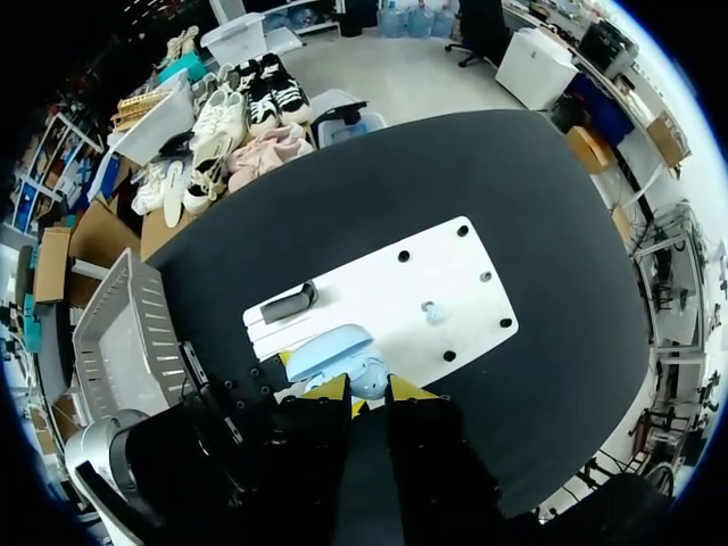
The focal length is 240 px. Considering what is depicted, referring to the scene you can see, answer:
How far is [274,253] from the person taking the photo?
27.8 cm

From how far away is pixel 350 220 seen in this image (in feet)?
0.926

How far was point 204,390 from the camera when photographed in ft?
0.364

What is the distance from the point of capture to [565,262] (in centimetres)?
27.2

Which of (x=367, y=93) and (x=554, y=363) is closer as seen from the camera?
(x=554, y=363)

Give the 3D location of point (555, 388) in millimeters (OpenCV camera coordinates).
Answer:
(269, 149, 244)

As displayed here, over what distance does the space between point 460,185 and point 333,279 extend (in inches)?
8.21

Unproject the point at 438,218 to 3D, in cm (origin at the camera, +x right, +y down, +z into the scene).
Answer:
(8.6, -8.3, 28.1)

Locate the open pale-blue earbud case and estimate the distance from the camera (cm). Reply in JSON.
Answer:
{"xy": [340, 349], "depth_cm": 10.9}

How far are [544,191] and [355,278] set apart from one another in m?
0.332

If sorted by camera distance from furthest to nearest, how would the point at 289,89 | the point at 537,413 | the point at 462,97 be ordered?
1. the point at 462,97
2. the point at 289,89
3. the point at 537,413

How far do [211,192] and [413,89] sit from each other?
158.5 cm

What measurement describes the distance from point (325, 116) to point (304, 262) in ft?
3.613

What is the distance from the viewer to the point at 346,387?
0.098 meters

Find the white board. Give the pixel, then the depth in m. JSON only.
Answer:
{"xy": [397, 286], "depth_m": 0.260}

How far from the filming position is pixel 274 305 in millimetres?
235

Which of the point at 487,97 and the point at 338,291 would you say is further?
the point at 487,97

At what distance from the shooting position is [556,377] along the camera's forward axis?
24.7cm

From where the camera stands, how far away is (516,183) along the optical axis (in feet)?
0.955
